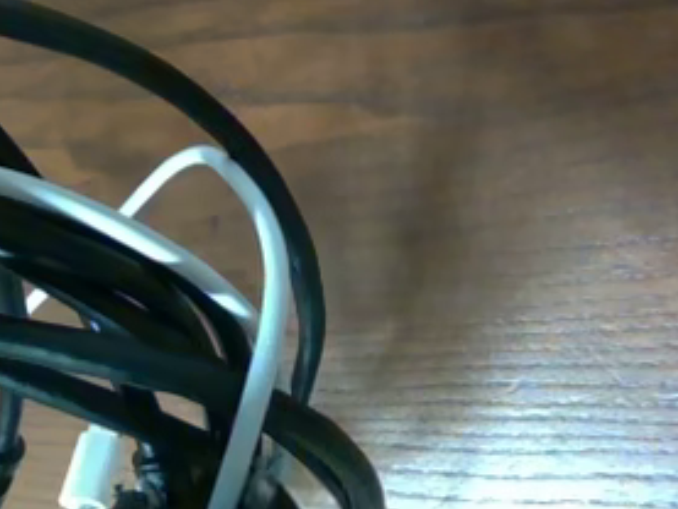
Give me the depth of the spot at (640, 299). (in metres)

0.180 metres.

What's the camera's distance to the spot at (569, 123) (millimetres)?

184 millimetres.

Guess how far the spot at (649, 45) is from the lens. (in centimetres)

17.8 centimetres.

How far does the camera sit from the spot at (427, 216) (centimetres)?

19.6 centimetres.

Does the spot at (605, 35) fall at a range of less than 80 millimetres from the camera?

No.

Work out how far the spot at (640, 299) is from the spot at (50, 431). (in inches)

6.8 inches.

